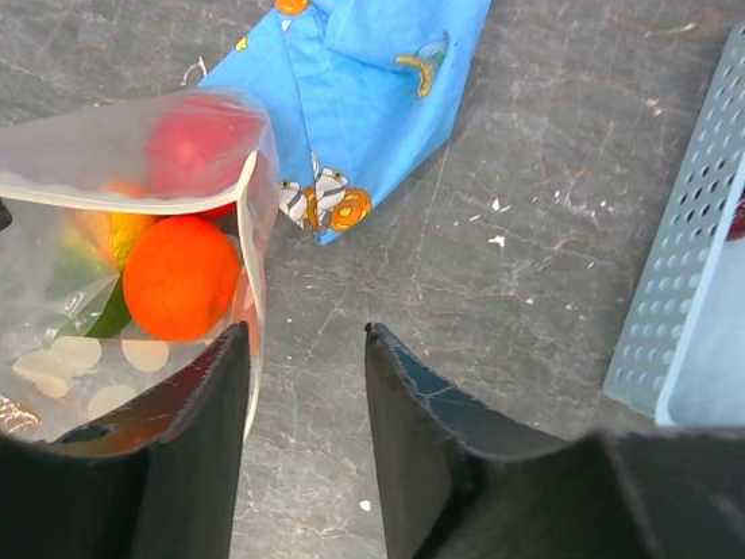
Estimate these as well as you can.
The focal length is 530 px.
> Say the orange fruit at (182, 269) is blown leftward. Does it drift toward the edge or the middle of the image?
The edge
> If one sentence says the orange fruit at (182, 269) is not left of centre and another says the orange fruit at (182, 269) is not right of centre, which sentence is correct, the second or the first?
The second
